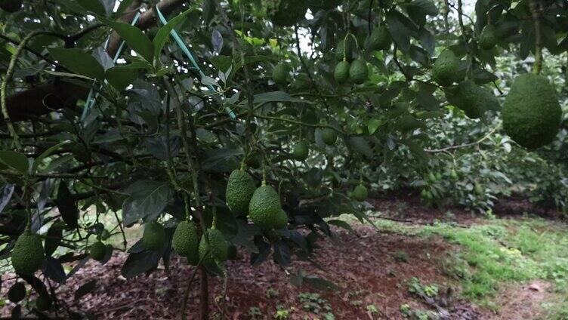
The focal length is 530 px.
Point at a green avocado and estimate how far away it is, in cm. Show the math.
Position in the image: (532, 112)
Opposite edges: (530, 73), (533, 149)
Size in pixels = √((533 − 530)² + (149 − 73)²) = 76 px
Physical size ≈ 10.0 cm
Distance from the camera = focal length × physical size / size in pixels = 530 × 10.0 / 76 = 69.7 cm
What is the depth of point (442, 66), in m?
0.93
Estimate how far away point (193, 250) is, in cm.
74.3
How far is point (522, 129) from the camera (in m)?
0.71
